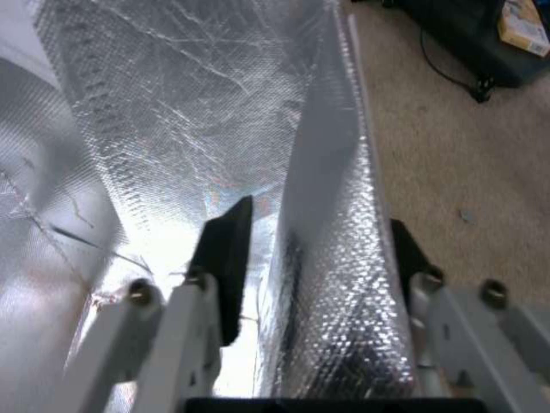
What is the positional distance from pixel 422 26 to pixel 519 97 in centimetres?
26.5

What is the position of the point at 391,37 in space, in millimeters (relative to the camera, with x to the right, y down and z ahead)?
(292, -329, 706)

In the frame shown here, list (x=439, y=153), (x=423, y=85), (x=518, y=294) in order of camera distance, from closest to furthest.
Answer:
(x=518, y=294), (x=439, y=153), (x=423, y=85)

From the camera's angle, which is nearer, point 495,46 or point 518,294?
point 518,294

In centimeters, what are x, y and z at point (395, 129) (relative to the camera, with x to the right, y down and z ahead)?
(23.3, -11.8, 54.8)

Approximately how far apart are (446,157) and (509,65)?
0.227 metres

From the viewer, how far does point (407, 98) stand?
599 millimetres

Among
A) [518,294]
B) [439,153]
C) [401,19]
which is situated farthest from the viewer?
[401,19]

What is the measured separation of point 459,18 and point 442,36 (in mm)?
45

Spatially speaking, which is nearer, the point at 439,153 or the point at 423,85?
the point at 439,153

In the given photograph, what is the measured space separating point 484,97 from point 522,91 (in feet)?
0.474

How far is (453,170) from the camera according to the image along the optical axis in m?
0.522

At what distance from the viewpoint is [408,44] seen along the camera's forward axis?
2.310ft

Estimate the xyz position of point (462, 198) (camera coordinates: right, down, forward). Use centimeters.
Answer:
(32.8, -1.5, 49.1)

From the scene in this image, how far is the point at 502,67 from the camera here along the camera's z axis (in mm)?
578

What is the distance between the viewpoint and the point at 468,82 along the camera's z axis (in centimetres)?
66.0

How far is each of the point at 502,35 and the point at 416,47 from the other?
0.568ft

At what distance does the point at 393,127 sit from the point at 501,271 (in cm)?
25.6

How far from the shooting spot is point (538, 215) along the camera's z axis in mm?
499

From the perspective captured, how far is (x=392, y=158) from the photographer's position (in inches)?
20.06

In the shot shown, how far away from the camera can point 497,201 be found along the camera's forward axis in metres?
0.500

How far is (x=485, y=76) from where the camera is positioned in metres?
0.617
